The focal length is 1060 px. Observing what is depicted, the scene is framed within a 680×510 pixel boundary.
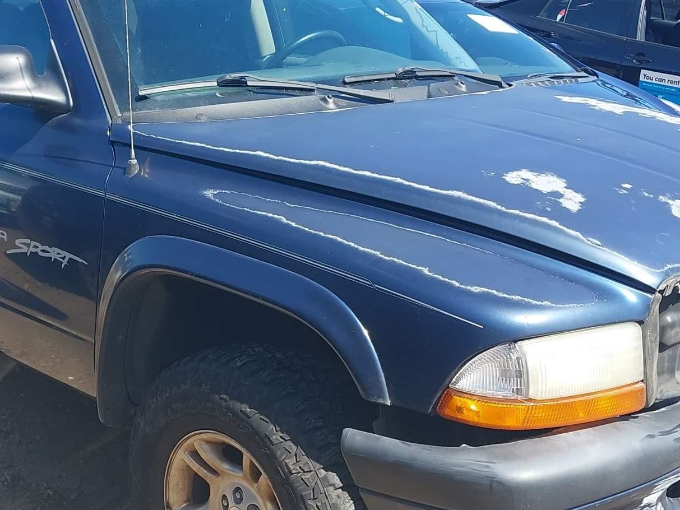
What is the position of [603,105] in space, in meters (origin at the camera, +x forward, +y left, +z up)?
(3.54, -0.84, 0.48)

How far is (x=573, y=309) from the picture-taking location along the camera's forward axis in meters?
2.27

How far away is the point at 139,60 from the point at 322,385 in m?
1.18

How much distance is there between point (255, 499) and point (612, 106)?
178 centimetres

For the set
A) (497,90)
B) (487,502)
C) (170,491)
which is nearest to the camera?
(487,502)

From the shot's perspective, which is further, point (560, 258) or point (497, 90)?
point (497, 90)

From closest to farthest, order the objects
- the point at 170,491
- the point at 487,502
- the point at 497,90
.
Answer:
the point at 487,502
the point at 170,491
the point at 497,90

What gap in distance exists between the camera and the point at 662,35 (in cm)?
909

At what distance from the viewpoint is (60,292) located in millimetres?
3072

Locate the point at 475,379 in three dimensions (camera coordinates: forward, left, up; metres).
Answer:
(2.25, -0.28, -0.26)

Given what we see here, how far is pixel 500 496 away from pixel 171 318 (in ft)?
3.79

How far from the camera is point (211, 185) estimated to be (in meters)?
2.72

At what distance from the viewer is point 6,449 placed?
13.0 feet

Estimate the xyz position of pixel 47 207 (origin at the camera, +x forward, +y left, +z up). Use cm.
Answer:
(305, 86, 14)

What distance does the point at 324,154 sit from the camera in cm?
272

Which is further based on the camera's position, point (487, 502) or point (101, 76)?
point (101, 76)

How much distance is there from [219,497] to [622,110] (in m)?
1.79

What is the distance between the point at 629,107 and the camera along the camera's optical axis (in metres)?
3.57

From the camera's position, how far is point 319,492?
2439 millimetres

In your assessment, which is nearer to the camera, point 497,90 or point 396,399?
point 396,399

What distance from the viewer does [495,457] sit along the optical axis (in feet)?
7.39

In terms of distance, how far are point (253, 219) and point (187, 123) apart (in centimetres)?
52

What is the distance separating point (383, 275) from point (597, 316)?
45 cm
